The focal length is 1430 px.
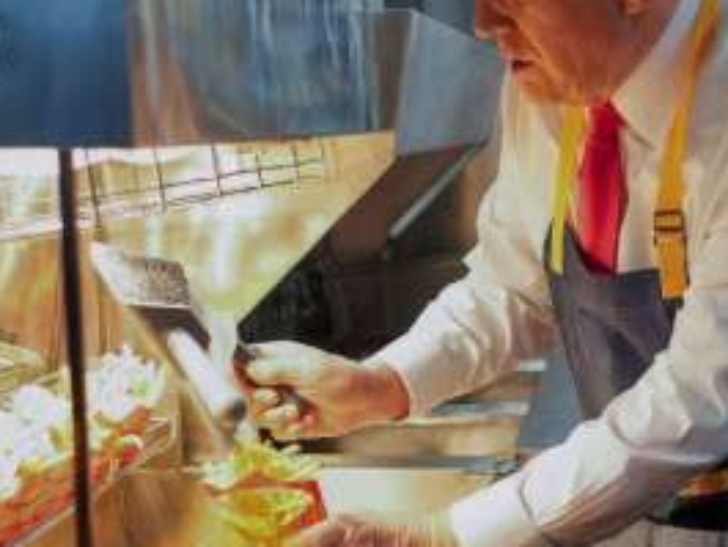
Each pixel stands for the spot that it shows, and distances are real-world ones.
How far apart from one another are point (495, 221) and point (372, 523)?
694mm

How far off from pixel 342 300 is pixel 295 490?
1.74m

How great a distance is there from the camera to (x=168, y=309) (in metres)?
1.43

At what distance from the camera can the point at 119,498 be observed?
1839 mm

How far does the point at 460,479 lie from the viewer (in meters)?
2.12

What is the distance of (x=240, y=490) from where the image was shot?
1.20 meters

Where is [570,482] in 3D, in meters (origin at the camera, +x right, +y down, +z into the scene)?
(0.22, 0.22, 1.50)

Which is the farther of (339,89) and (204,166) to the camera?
(204,166)

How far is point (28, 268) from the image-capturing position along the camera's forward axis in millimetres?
1571

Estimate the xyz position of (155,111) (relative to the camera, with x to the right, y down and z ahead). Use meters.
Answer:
(-0.13, -0.10, 0.91)

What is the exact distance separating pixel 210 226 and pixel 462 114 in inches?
23.4

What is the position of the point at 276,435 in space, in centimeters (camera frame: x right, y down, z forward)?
(-11, 20, 182)

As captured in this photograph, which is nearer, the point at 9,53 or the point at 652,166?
the point at 9,53

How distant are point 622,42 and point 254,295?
2.44 ft

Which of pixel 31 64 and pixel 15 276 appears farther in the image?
pixel 15 276

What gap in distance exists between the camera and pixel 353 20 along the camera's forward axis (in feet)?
4.90

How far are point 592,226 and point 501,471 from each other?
1.98 feet

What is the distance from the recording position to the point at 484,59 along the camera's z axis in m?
2.54

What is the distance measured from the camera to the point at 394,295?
317 cm

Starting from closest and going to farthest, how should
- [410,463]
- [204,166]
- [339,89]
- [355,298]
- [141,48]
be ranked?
[141,48], [339,89], [204,166], [410,463], [355,298]

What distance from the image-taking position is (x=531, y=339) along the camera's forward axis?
207 cm

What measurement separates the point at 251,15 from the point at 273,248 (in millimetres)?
1006

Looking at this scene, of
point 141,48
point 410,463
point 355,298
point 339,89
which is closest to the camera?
point 141,48
